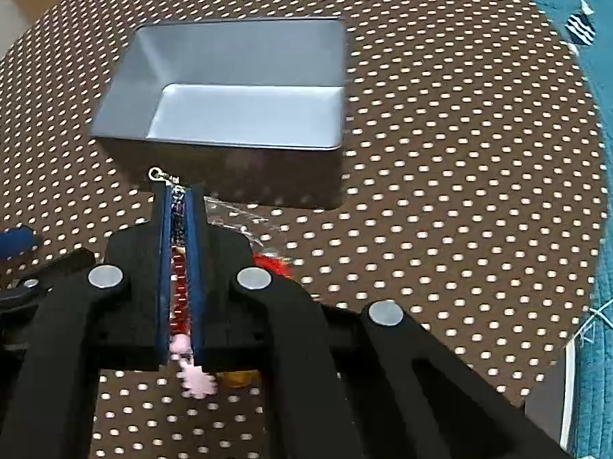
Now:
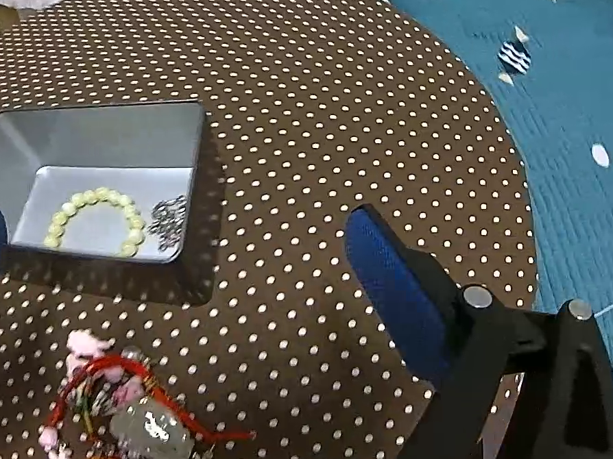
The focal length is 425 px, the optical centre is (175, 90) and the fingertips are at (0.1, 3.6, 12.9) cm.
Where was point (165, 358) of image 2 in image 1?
[300, 259]
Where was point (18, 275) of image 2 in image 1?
[153, 181]
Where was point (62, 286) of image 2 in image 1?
[197, 193]
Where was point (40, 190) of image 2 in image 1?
[168, 105]
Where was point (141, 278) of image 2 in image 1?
[278, 182]
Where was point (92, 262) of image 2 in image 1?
[240, 159]
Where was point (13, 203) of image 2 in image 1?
[143, 117]
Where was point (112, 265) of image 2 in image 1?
[258, 162]
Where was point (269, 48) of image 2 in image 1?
out of view
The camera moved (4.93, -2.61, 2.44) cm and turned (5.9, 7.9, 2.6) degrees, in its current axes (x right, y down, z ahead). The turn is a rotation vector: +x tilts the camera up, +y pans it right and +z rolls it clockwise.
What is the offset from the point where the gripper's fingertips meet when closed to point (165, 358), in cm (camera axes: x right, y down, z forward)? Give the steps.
In image 1: (300, 259)
Lens distortion: too large to triangulate
Estimated depth ≈ 19.6 cm
Right of the camera ≈ -0.5 cm
Down from the camera ≈ 14.4 cm
Offset = (right, down, depth) - fingertips = (-0.5, 14.4, 19.6) - (0.1, 3.6, 12.9) = (-0.6, 10.8, 6.7) cm
Between the fingers? no
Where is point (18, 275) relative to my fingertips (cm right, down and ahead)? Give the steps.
In image 1: (153, 181)
Lens distortion: too large to triangulate
Estimated depth ≈ 23.7 cm
Right of the camera ≈ -9.9 cm
Down from the camera ≈ 11.7 cm
Offset = (right, down, depth) - fingertips = (-9.9, 11.7, 23.7) - (0.1, 3.6, 12.9) = (-10.0, 8.1, 10.8) cm
Between the fingers? no
